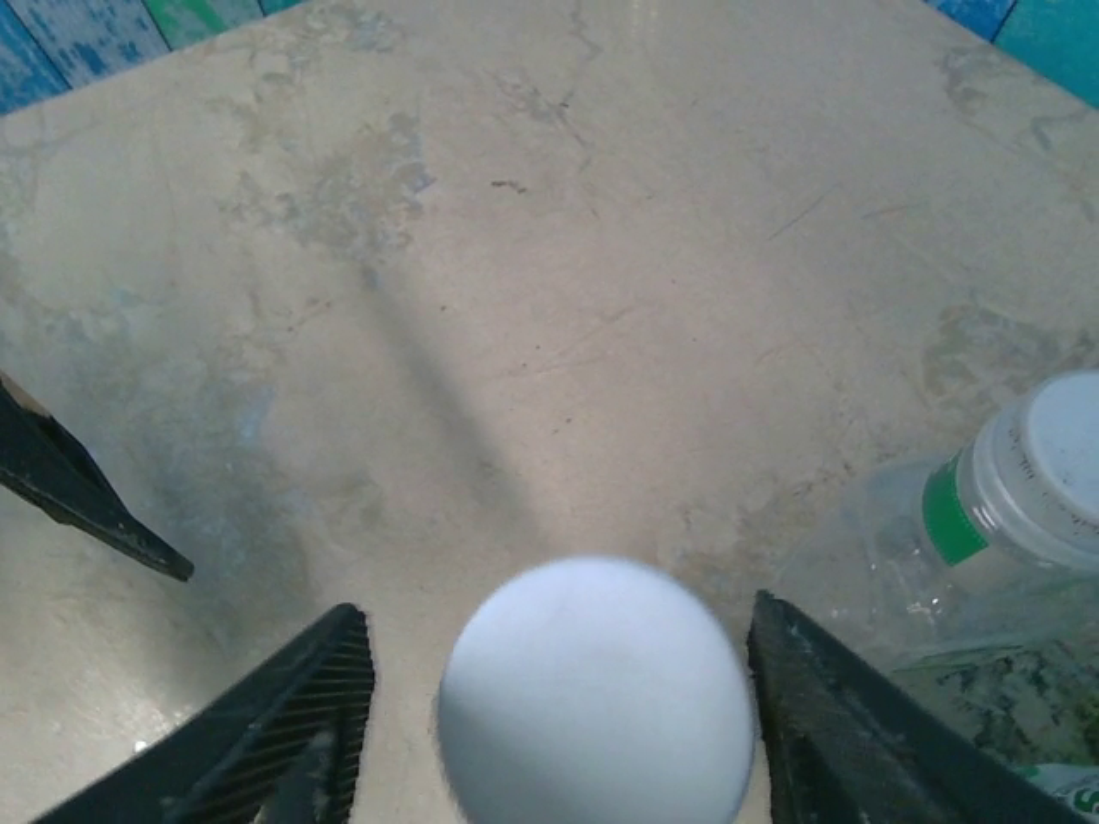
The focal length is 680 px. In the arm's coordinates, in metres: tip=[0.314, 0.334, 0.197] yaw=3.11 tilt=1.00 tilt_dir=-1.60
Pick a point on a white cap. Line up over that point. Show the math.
White cap: at (593, 689)
Where the gripper would land: (560, 637)
Offset right in the image ~ 0.004 m
Offset up in the image ~ -0.008 m
Image right, in the arm's axes = (cos(yaw), sin(yaw)) = (cos(3.11), sin(3.11)) = (-1.000, 0.032)
Image up, in the arm's axes = (-sin(yaw), cos(yaw)) = (-0.032, -1.000)
Move = offset right * image right + offset up * image up = 0.004 * (-1.000, 0.032) + (-0.008) * (-0.032, -1.000) = (-0.004, 0.008) m
New position = tip + move = (0.314, 0.334) + (-0.004, 0.008) = (0.310, 0.342) m
Length of the move = sqrt((-0.004)**2 + 0.008**2) = 0.009 m
Lined up to begin with (within 0.02 m)? 0.009 < 0.02, so yes
